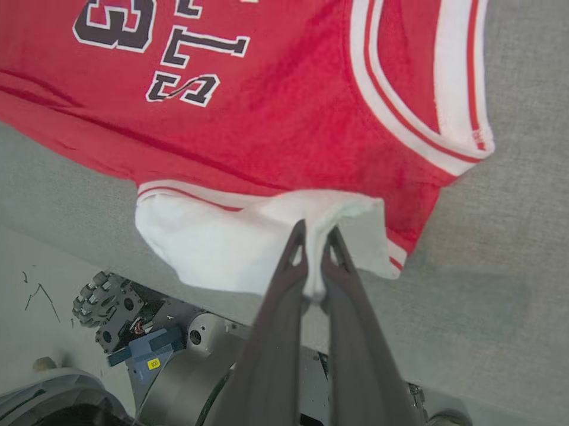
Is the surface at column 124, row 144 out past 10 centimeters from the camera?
Yes
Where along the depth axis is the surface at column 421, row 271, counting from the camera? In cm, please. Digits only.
17
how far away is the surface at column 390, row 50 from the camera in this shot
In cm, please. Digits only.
15
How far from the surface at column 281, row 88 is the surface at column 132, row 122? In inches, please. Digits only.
5
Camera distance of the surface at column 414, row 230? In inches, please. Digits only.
6
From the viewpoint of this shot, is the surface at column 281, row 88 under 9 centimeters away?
No
